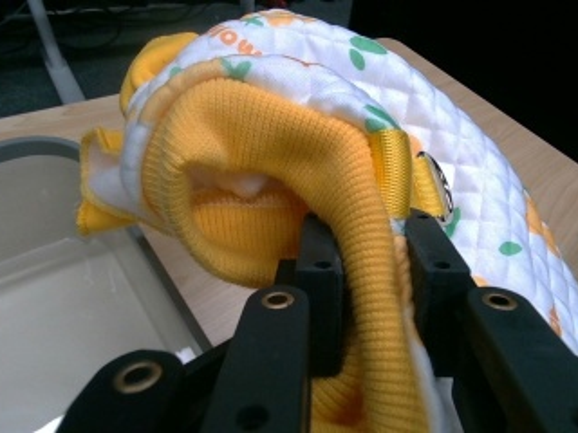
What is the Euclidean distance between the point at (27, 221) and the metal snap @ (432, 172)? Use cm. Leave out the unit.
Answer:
26.2
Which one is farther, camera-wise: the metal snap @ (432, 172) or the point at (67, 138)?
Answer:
point at (67, 138)
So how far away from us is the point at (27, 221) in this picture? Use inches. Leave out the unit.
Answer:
10.5
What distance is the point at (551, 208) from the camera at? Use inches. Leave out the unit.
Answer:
15.1
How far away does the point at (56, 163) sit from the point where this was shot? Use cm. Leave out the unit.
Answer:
25.0
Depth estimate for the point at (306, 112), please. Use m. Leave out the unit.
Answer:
0.086
